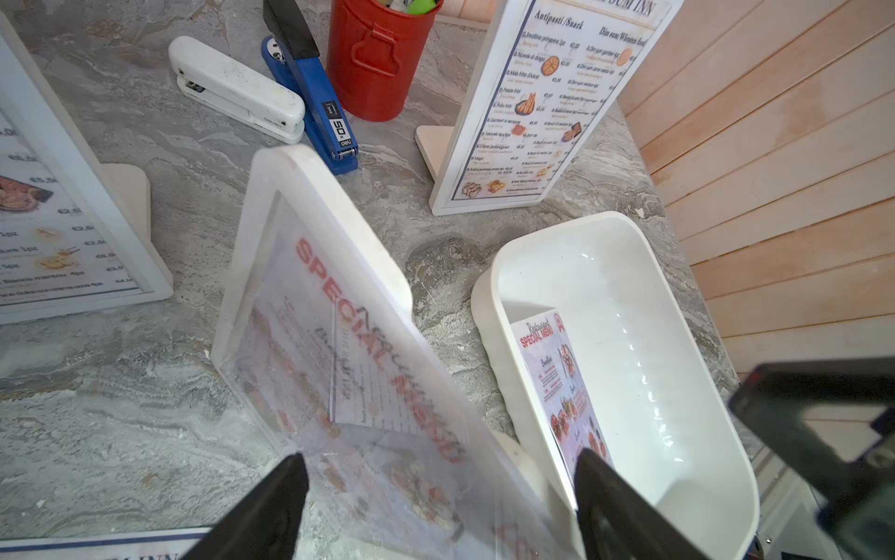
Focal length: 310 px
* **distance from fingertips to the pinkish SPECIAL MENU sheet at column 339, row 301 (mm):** 55
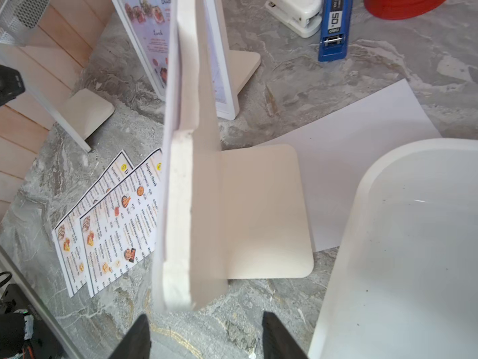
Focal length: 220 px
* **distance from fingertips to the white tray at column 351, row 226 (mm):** 137
